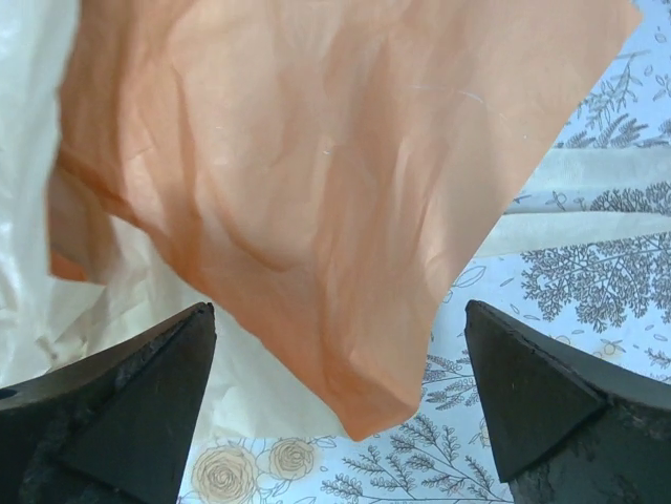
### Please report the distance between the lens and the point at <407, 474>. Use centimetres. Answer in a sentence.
The estimated depth of the point at <407, 474> from the camera is 27.2cm.

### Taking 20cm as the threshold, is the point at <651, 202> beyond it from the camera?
Yes.

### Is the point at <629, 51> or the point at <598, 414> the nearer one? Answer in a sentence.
For the point at <629, 51> versus the point at <598, 414>, closer to the camera is the point at <598, 414>.

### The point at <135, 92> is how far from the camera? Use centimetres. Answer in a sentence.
As far as I can tell, the point at <135, 92> is 24.0cm from the camera.

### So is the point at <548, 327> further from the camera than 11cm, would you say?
Yes.

